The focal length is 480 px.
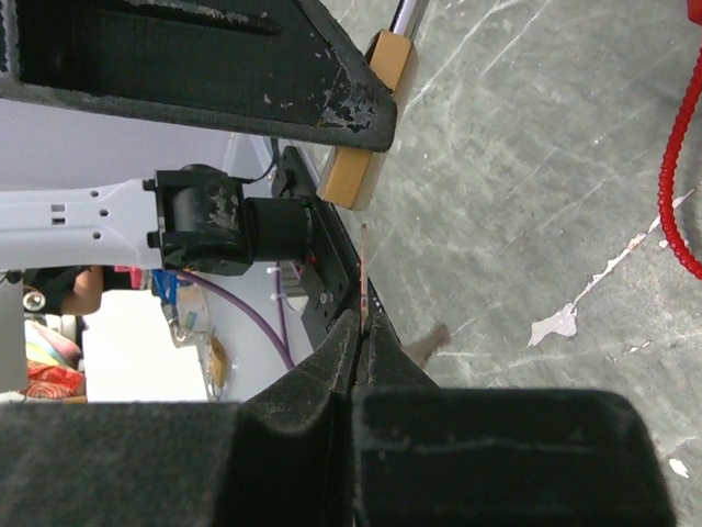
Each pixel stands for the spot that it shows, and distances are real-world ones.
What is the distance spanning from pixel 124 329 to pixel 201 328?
2.313 metres

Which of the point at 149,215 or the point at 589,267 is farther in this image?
the point at 149,215

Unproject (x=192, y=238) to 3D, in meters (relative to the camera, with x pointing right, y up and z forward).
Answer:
(-0.126, 0.020, 0.392)

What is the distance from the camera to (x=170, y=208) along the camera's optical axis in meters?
0.396

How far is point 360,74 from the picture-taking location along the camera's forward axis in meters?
0.112

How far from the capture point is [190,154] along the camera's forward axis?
2.388 ft

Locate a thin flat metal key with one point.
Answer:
[363,275]

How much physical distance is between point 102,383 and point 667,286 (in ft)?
9.604

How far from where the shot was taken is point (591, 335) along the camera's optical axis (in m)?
0.229

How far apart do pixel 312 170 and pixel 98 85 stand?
392 mm

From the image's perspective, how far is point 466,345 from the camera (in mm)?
306

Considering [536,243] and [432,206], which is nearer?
[536,243]

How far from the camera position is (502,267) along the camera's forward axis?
0.910 ft

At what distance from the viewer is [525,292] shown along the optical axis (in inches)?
10.34

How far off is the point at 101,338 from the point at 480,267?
9.797 feet

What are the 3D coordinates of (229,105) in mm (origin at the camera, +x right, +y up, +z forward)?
(-28, 37, 112)

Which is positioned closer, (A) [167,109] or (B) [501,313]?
(A) [167,109]

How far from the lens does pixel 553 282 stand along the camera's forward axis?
9.72 inches
